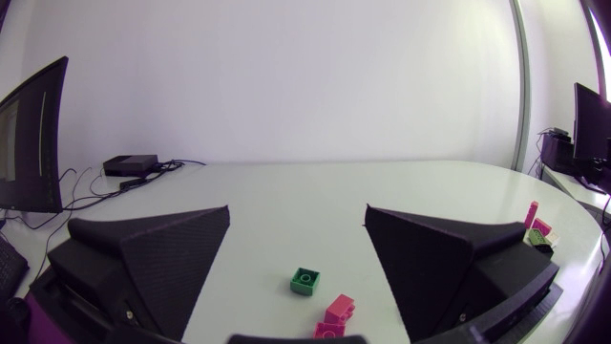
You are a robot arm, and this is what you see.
1. In this picture, how far from the camera is point 436,182?
A) 33 centimeters
B) 109 centimeters
C) 60 centimeters
C
2. depth of point 281,240
A) 24 centimeters
B) 37 centimeters
B
3. Can you tell me which is farther away, point 258,176 or point 231,213?
A) point 258,176
B) point 231,213
A
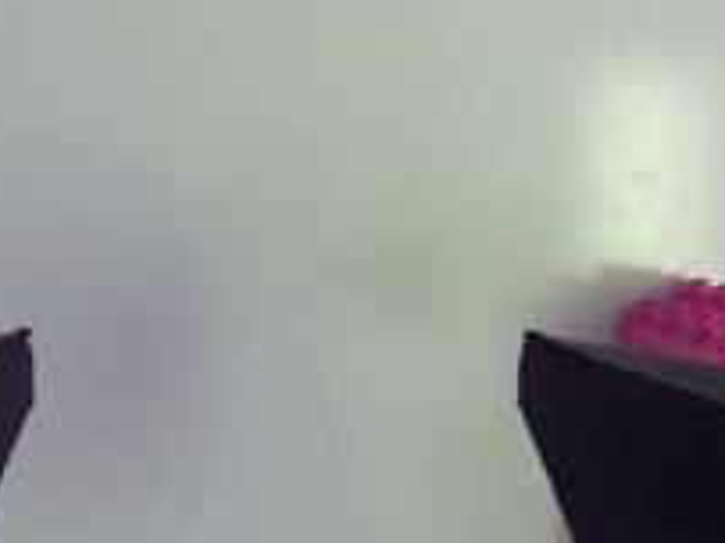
4. In this picture, how far from the camera is point 101,430?
A) 21 centimeters
B) 32 centimeters
A
5. depth of point 698,80
A) 45 centimeters
B) 11 centimeters
C) 22 centimeters
D) 93 centimeters
C
